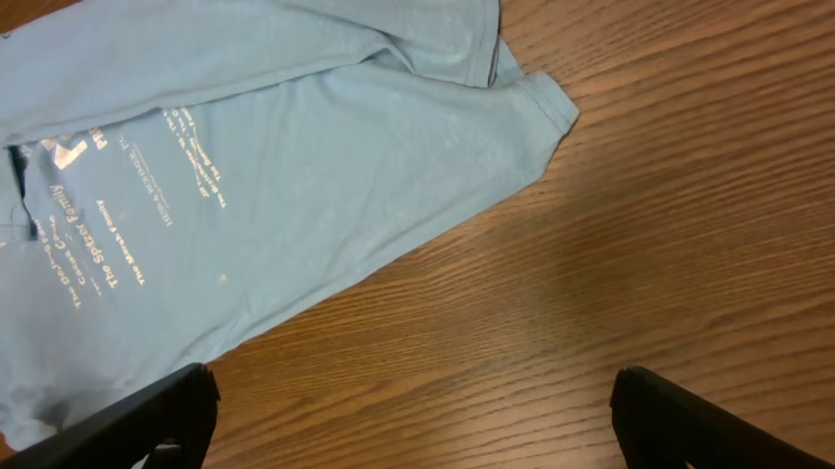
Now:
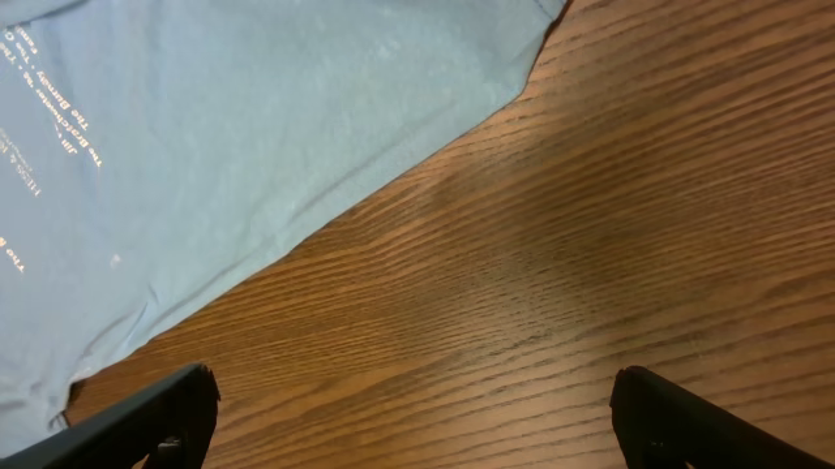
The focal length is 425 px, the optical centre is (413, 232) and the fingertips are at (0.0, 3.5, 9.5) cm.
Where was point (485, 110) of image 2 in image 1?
[516, 187]
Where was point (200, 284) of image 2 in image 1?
[289, 301]
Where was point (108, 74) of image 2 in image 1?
[245, 143]
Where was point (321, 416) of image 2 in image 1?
[373, 412]
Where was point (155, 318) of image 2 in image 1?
[247, 326]
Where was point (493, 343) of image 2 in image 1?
[515, 355]
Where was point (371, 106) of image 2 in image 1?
[436, 178]
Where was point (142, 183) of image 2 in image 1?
[255, 221]
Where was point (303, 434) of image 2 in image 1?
[356, 428]
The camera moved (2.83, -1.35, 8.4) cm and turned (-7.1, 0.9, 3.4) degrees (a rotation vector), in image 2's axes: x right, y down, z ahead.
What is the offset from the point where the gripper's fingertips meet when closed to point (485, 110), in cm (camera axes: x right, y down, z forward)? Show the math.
Match in image 1: (516, 187)
Lens distortion: small
With the camera's turn undone = (516, 187) rotated by (7.1, -0.9, -3.4) degrees = (507, 127)
Shift in x = 507 - 485 = 22 px
Pixels from centre = 507 - 413 = 94 px
Depth = (focal length * move right - pixels from centre * move ahead) / shift = (425 * 2.83 - 94 * 8.4) / 22 = (1202.75 - 789.6) / 22 = 413.15 / 22 = 18.8 cm
Right of the camera = (x - centre x) * depth / focal length = (485 - 413) * 18.8 / 425 = 3.2 cm
Down from the camera = (y - centre y) * depth / focal length = (110 - 232) * 18.8 / 425 = -5.4 cm
From the fingertips = (right, down, depth) - fingertips = (3.2, -5.4, 18.8) - (0.0, 3.5, 9.5) = (3.2, -8.9, 9.3) cm
If I closed now, would that point be between the fingertips? no
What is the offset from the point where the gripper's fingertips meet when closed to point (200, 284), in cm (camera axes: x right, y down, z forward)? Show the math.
Match in image 1: (289, 301)
Lens distortion: small
With the camera's turn undone = (289, 301) rotated by (7.1, -0.9, -3.4) degrees = (286, 255)
Shift in x = 286 - 200 = 86 px
Pixels from centre = 286 - 413 = -127 px
Depth = (focal length * move right - pixels from centre * move ahead) / shift = (425 * 2.83 - (-127) * 8.4) / 86 = (1202.75 - (-1066.8)) / 86 = 2269.55 / 86 = 26.4 cm
Right of the camera ~ -13.4 cm
Down from the camera ~ 3.3 cm
From the fingertips = (right, down, depth) - fingertips = (-13.4, 3.3, 26.4) - (0.0, 3.5, 9.5) = (-13.4, -0.2, 16.9) cm
If I closed now, would that point be between the fingertips? no
